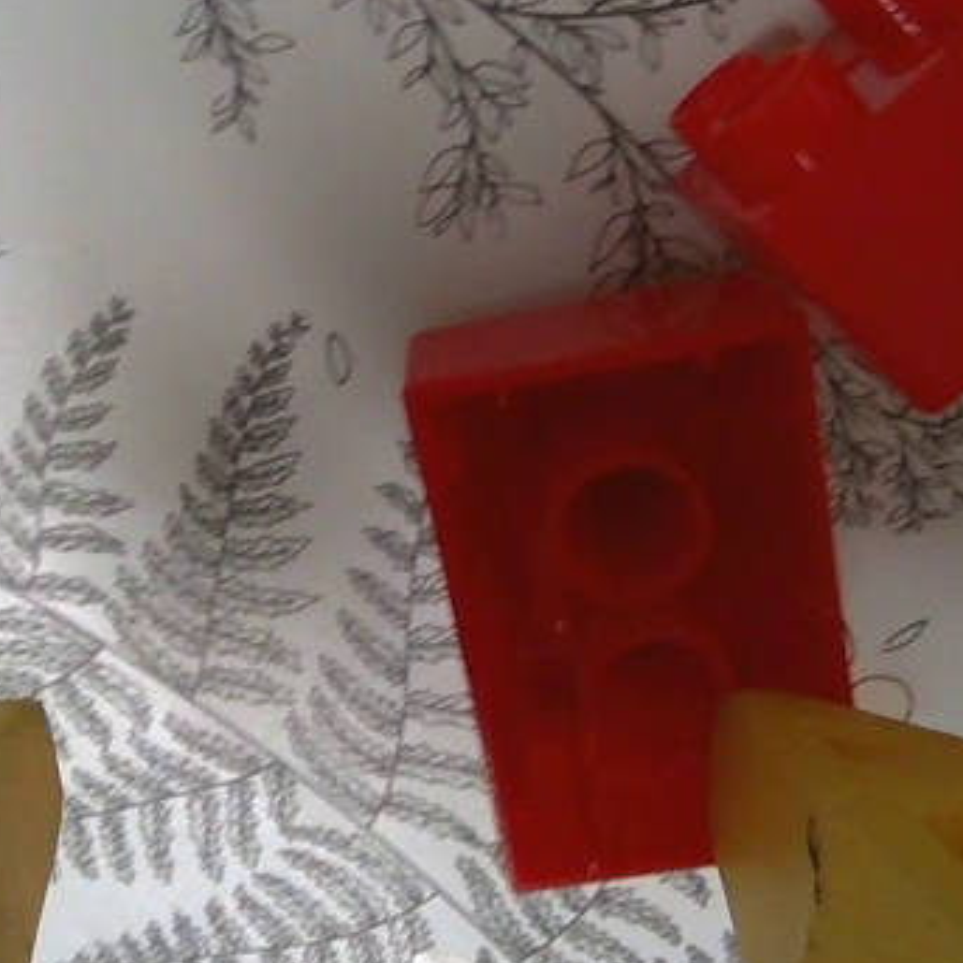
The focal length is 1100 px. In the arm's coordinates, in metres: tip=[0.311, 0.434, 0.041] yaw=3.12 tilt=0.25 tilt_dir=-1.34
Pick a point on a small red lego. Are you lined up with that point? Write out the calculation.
Small red lego: at (619, 447)
Going straight down, the gripper lands at: (392, 618)
Offset right in the image ≈ 0.020 m
Offset up in the image ≈ 0.025 m
Image right, in the arm's axes = (cos(yaw), sin(yaw)) = (cos(3.12), sin(3.12)) = (-1.000, 0.022)
Image up, in the arm's axes = (-sin(yaw), cos(yaw)) = (-0.022, -1.000)
Move = offset right * image right + offset up * image up = 0.020 * (-1.000, 0.022) + 0.025 * (-0.022, -1.000) = (-0.021, -0.025) m
New position = tip + move = (0.311, 0.434) + (-0.021, -0.025) = (0.290, 0.409) m
Length of the move = sqrt((-0.021)^2 + (-0.025)^2) = 0.033 m
Lined up (within 0.02 m)? 0.033 >= 0.02, so no
